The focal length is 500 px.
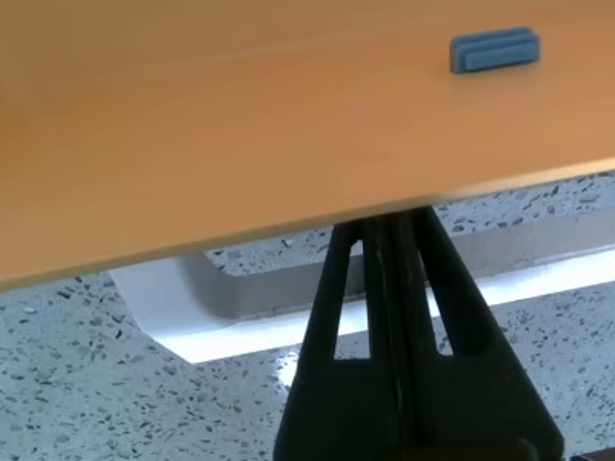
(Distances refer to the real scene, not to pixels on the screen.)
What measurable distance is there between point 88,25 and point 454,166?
0.076 m

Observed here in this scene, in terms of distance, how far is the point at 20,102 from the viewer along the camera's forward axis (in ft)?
0.339

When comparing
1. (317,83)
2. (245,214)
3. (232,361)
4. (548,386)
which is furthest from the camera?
(548,386)

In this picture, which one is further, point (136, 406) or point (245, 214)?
point (136, 406)

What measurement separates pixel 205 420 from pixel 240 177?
0.144m

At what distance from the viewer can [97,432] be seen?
0.183 meters

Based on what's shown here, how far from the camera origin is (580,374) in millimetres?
194

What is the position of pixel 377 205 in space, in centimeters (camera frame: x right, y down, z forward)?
(0.8, -0.3, 5.9)

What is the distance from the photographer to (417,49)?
0.312 ft

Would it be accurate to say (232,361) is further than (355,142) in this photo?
Yes

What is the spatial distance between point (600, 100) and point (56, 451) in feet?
0.667

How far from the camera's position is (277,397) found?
0.597ft

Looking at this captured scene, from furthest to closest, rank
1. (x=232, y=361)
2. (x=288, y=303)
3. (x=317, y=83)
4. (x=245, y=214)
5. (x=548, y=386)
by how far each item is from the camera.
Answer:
(x=548, y=386)
(x=232, y=361)
(x=288, y=303)
(x=317, y=83)
(x=245, y=214)

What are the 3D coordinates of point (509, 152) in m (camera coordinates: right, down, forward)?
(0.026, -0.010, 0.063)

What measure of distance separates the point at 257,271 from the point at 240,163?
81 millimetres

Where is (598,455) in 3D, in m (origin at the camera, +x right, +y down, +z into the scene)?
(0.190, 0.147, 0.312)

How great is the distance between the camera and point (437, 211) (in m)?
0.141

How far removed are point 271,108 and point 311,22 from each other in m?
0.034

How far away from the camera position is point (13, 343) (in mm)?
156

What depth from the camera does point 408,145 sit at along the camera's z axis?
0.220 ft

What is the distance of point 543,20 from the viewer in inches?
3.86

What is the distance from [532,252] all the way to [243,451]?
5.67 inches
